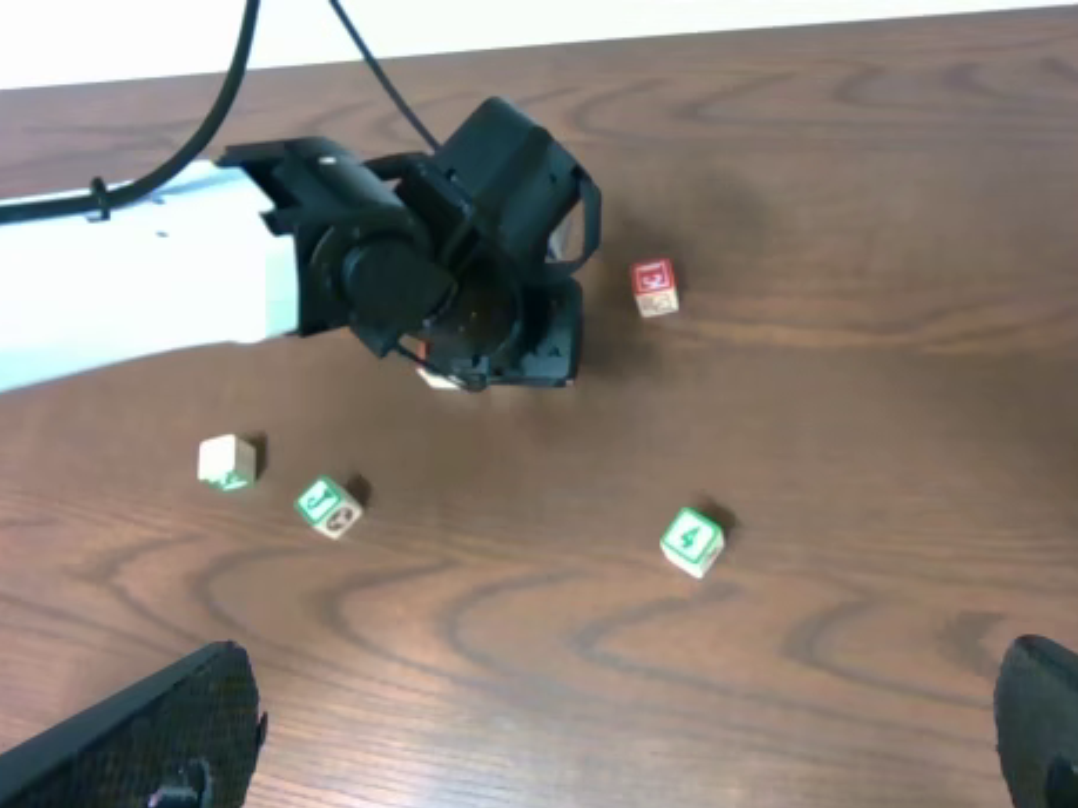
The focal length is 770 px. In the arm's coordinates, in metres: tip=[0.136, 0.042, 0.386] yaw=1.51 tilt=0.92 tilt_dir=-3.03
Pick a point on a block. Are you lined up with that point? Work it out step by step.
Block: pixel (694, 541)
Spot straight below the gripper: (764, 783)
Gap right in the picture ≈ -0.032 m
Gap up in the picture ≈ 0.138 m
Picture right, in the arm's axes = (cos(yaw), sin(yaw)) = (cos(1.51), sin(1.51)) = (0.061, 0.998)
Picture up, in the arm's axes = (-sin(yaw), cos(yaw)) = (-0.998, 0.061)
Move = gap right × picture right + gap up × picture up = -0.032 × (0.061, 0.998) + 0.138 × (-0.998, 0.061) = (-0.140, -0.024) m
Goal = tip + move = (0.136, 0.042) + (-0.140, -0.024) = (-0.004, 0.018) m
Distance to move = √((-0.140)² + (-0.024)²) = 0.142 m
Lined up (within 0.02 m)? 0.142 ≥ 0.02, so no
